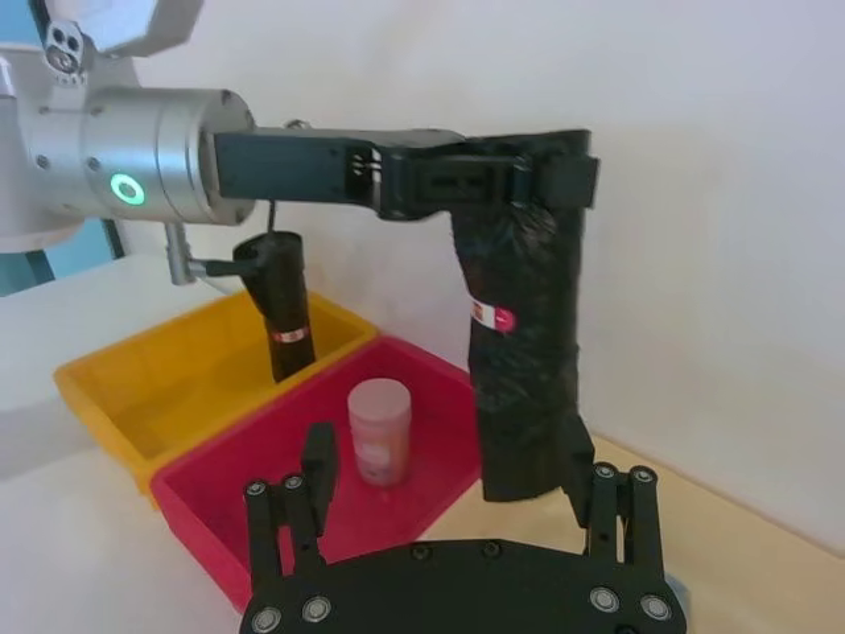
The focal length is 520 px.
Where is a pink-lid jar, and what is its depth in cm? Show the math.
Pixel: (379, 402)
Endpoints: (379, 378), (379, 485)
Size in the image = 485 − 378 = 107 px
True size ≈ 8.9 cm
Distance from the camera = focal length × true size ÷ size in the image = 520 × 8.9 ÷ 107 = 43.3 cm
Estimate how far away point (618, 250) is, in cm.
32.8
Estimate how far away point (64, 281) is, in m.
0.677
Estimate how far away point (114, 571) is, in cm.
37.8
